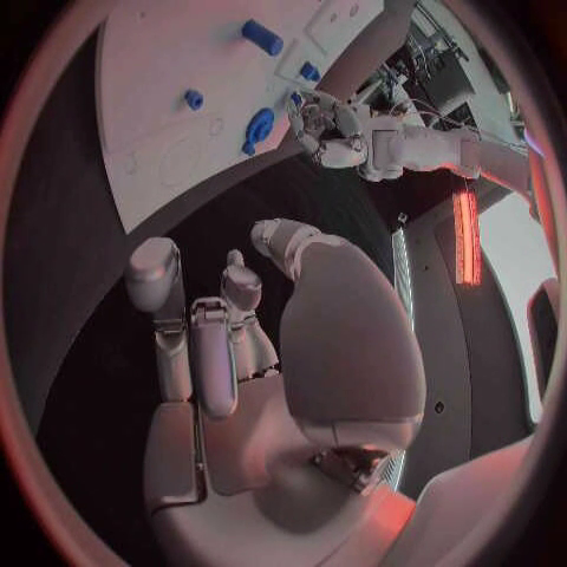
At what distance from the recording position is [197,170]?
20.2 cm

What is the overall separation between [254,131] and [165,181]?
16.1 centimetres

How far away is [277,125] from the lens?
0.285 m

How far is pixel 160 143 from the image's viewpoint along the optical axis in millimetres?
112

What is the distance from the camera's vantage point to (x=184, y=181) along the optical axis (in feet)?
0.631

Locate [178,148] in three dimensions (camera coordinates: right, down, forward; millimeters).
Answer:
(-118, -126, 139)

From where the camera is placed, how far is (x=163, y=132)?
106 millimetres

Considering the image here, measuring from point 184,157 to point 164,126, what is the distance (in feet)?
0.194

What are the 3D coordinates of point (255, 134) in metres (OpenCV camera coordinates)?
(-0.042, -0.207, 0.231)

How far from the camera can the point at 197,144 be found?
16.2 cm

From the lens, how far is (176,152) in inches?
5.58

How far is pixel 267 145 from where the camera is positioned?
13.09 inches

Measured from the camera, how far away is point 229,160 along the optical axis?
0.831 ft

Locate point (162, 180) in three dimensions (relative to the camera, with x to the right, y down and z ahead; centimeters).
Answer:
(-14.6, -10.2, 15.1)
